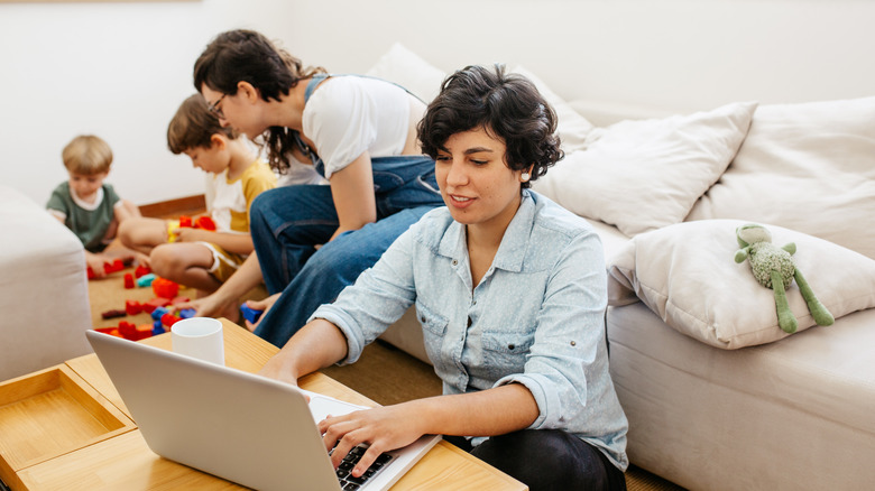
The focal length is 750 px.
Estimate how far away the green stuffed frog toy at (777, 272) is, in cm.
138.6
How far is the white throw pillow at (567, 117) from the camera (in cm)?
248.4
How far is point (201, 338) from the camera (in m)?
1.117
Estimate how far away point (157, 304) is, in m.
2.547
